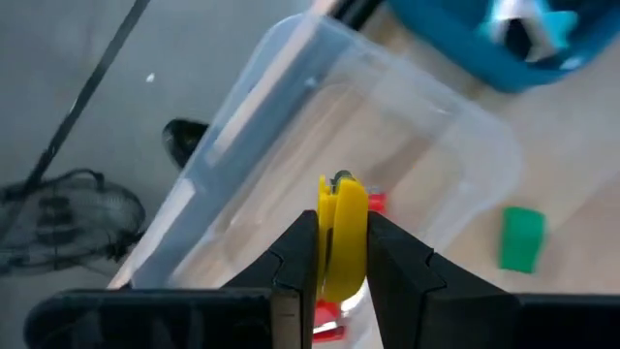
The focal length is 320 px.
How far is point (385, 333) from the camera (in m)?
0.079
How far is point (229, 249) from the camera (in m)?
0.263
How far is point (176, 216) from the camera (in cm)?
24.8
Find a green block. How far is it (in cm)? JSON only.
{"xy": [524, 219], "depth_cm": 17.9}
